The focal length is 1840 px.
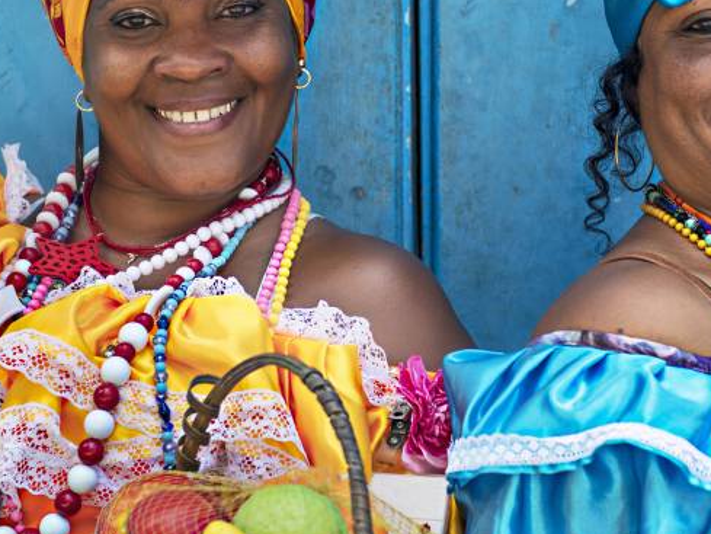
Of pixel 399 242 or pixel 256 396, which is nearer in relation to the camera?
pixel 256 396

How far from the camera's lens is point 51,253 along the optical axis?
7.94ft

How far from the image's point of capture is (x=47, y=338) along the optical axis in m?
2.24

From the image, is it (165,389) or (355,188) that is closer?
(165,389)

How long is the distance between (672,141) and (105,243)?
785 mm

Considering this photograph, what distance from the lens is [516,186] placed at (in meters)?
2.73

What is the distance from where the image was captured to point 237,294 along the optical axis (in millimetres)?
2278

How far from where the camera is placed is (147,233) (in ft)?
8.21

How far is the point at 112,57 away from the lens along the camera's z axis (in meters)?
2.37

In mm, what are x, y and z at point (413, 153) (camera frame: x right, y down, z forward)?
(87, -171, 2770)

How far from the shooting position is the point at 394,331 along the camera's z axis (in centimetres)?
233

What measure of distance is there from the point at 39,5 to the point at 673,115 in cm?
107

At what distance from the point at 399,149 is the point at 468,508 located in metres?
0.83

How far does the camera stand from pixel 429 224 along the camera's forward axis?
9.11 feet

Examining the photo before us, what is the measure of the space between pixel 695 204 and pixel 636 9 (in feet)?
0.83

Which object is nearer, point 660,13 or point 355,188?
point 660,13

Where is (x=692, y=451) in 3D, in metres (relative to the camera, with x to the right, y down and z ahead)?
(0.35, 0.19, 1.89)

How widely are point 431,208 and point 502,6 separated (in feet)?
1.05

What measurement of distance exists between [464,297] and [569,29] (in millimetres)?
428

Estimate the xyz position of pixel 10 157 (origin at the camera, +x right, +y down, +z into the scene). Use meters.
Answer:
(-0.48, -0.15, 2.63)

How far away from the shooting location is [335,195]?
276cm
